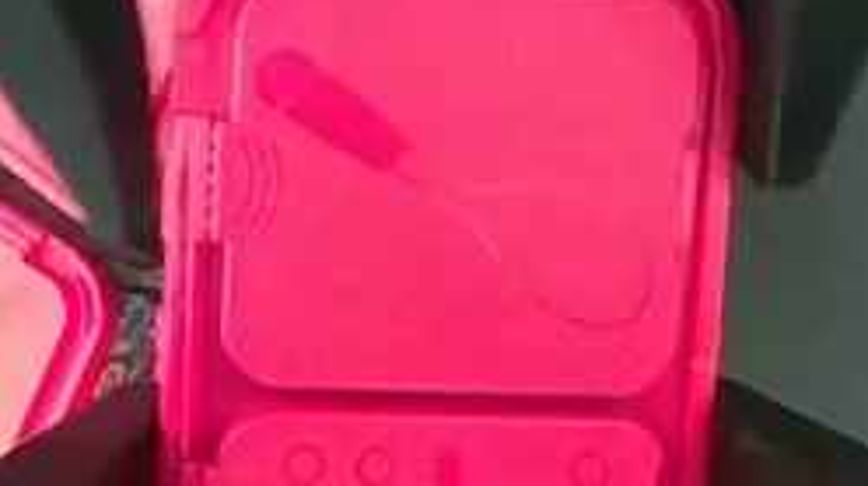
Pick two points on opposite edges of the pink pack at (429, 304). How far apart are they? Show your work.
Physical span: about 4.5 cm
Endpoints: (168, 291), (717, 320)
Span in pixels = sqrt((717 - 168)^2 + (320 - 291)^2) = 550 px
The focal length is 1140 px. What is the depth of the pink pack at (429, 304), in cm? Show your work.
Distance from the camera = focal length * physical span / span in pixels = 1140 * 4.5 / 550 = 9.3 cm
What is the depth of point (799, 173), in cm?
9.2
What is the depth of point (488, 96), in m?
0.091
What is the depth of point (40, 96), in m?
0.092
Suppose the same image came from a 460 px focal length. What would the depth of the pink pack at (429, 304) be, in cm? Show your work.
Distance from the camera = focal length * physical span / span in pixels = 460 * 4.5 / 550 = 3.8 cm
